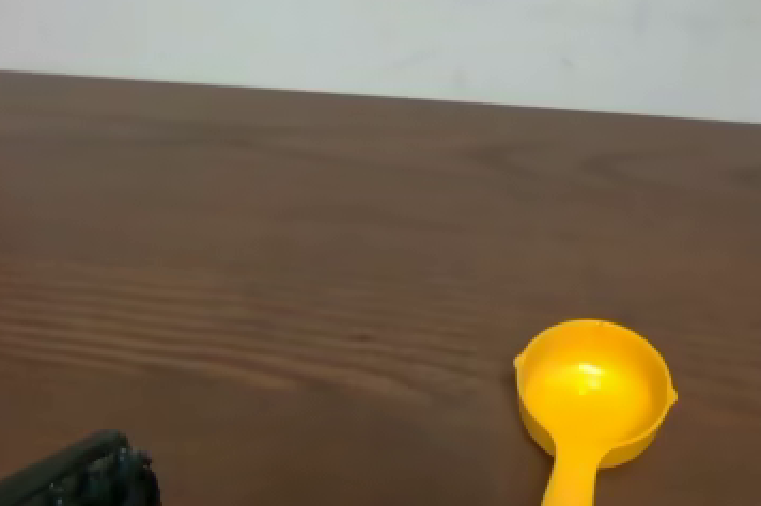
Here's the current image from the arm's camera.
[INFO] the yellow scoop at [593, 378] lateral offset from the gripper axis: 5.1 centimeters to the right
[INFO] fingers to the yellow scoop at [593, 378] forward along the gripper's pointing direction: 18.4 centimeters
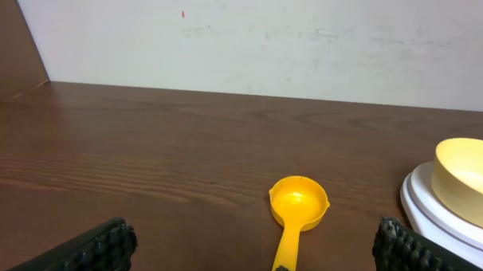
[INFO] the yellow scoop at [300, 204] lateral offset from the gripper axis: 5.2 centimeters to the right
[INFO] fingers to the pale yellow bowl at [470, 170] forward along the gripper's pointing direction: 19.8 centimeters
